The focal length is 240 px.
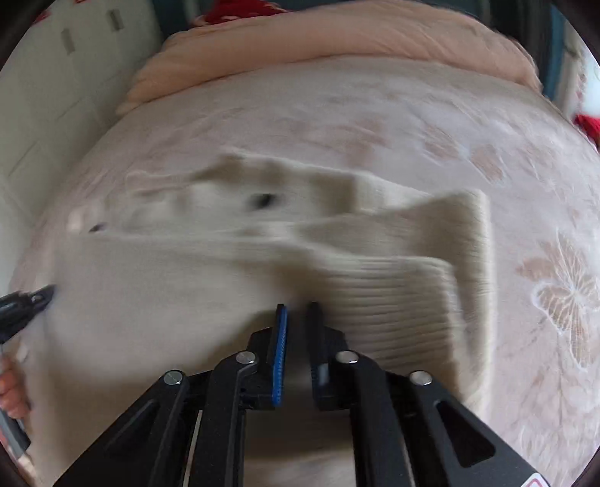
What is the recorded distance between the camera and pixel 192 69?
0.53 m

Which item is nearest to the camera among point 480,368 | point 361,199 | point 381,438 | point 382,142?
point 381,438

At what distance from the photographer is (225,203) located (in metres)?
0.18

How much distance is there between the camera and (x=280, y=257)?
12.5cm

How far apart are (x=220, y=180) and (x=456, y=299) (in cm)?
19.7

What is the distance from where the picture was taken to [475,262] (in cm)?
9.6

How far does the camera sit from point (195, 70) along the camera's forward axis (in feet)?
1.75

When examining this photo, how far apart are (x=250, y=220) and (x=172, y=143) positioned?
261 millimetres

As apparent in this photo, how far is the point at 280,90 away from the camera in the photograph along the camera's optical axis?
0.36m

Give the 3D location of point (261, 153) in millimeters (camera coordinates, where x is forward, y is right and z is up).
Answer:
(232, -40, 93)

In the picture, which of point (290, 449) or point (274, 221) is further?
point (274, 221)

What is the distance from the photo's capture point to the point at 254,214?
0.17 m

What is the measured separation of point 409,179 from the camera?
6.99 inches

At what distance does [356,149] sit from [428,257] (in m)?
0.14

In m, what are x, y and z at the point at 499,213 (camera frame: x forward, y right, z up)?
(0.144, 0.164, 0.028)

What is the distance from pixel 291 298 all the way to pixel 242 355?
0.04 meters

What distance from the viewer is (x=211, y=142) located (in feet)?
0.91

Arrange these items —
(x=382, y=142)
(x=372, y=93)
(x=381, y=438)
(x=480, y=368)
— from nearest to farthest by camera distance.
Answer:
(x=381, y=438) → (x=480, y=368) → (x=382, y=142) → (x=372, y=93)

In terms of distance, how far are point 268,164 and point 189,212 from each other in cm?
8.0

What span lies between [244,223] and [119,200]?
228 mm

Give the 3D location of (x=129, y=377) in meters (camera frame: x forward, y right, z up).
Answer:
(0.105, -0.109, -0.084)

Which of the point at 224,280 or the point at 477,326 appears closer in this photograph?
the point at 477,326

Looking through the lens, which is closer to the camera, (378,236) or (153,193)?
(378,236)
